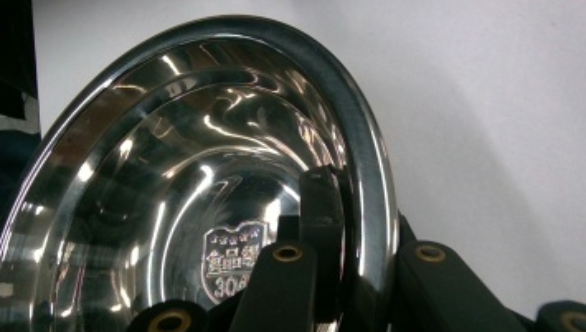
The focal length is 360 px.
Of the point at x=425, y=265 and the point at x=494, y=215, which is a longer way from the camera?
I'd go with the point at x=494, y=215.
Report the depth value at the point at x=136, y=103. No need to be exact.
149 millimetres, roughly.
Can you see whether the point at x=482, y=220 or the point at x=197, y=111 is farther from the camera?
The point at x=197, y=111 is deeper.
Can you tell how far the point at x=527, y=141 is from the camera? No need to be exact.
It's roughly 108 millimetres from the lens.
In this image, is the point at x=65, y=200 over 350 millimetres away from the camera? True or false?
false
